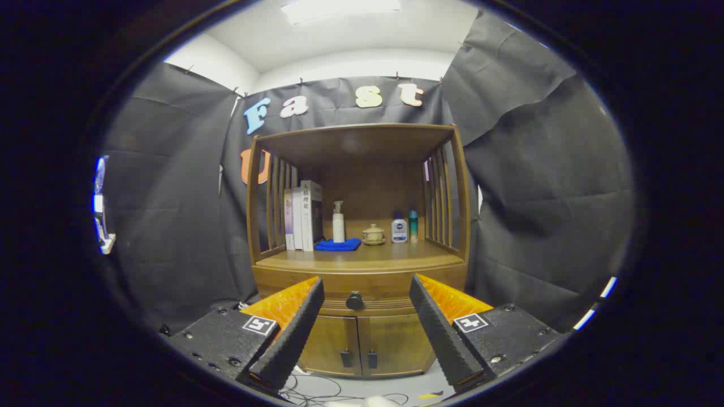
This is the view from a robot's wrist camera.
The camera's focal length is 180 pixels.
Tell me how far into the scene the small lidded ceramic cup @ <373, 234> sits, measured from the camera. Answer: 0.662 m.
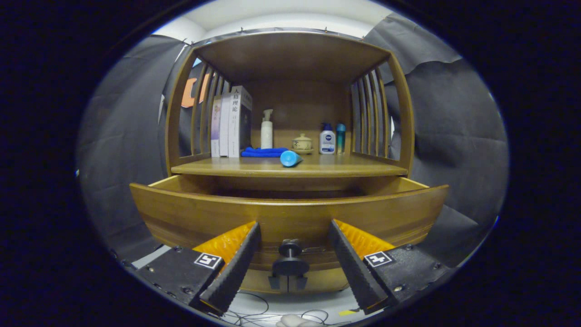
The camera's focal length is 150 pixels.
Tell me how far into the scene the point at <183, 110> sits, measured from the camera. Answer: 0.740 m.
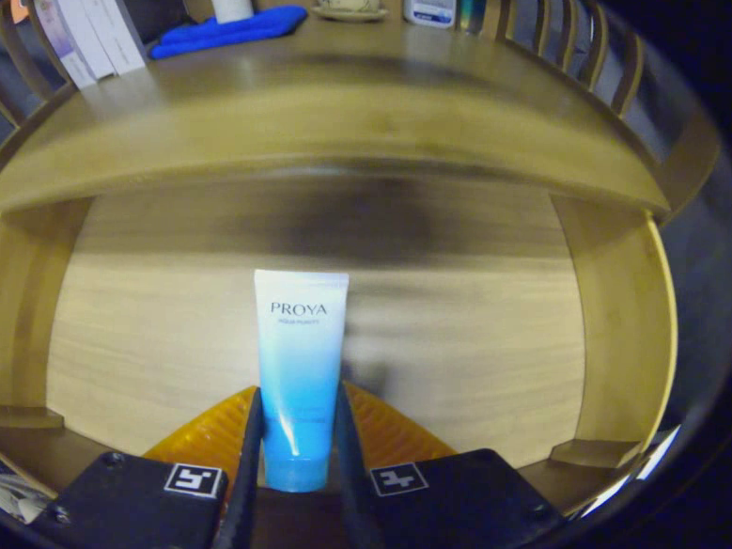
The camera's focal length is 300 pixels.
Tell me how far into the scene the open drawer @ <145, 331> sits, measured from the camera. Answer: 0.179 m.
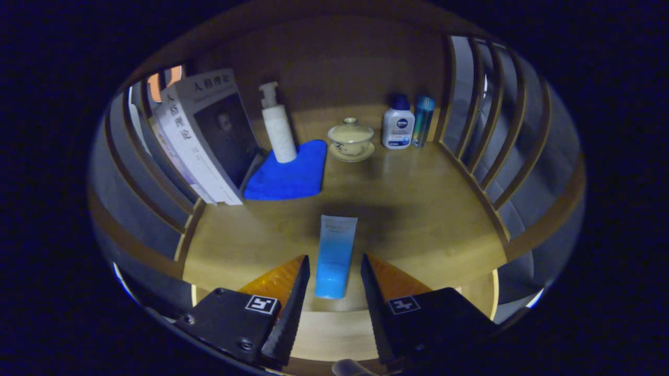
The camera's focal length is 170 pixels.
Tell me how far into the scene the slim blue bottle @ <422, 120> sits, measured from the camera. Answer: 0.296 m.
